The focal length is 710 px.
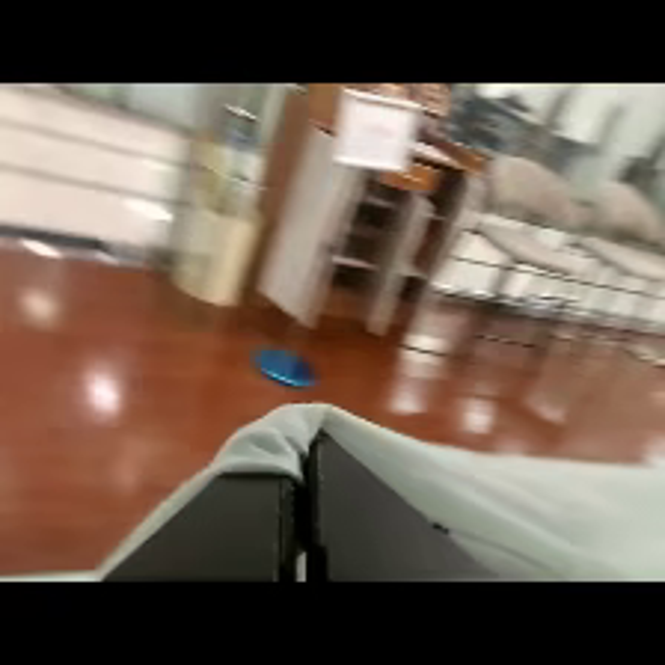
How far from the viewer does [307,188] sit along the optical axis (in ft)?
7.868

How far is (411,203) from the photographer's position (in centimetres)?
261.1

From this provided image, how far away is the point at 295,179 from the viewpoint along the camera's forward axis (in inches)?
95.72

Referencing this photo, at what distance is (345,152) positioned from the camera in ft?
6.594

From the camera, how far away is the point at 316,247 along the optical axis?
242.4 centimetres
